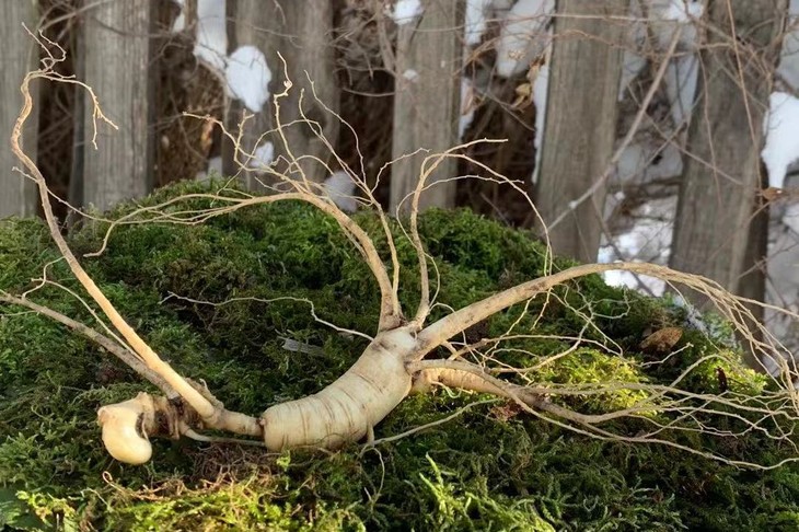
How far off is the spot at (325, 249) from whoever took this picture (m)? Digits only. 0.475
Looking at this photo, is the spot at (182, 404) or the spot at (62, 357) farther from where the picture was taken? spot at (62, 357)
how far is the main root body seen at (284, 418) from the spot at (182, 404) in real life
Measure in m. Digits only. 0.031
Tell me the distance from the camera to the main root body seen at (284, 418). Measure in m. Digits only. 0.349
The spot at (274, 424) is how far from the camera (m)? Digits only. 0.348
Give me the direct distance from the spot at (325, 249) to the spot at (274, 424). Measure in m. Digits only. 0.138
